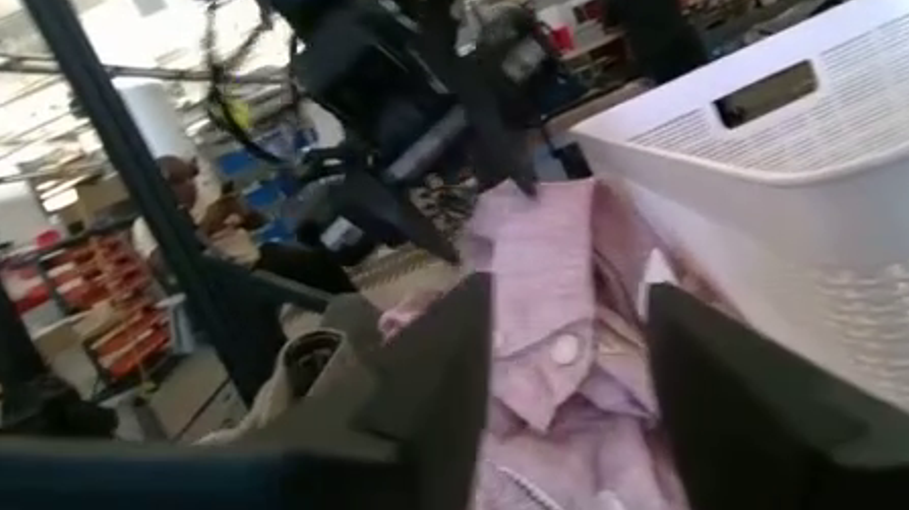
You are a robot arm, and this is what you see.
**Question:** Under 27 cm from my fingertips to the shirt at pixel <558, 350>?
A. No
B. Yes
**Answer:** B

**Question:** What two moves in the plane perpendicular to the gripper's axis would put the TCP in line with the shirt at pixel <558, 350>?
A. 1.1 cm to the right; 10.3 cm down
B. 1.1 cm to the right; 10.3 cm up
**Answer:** A

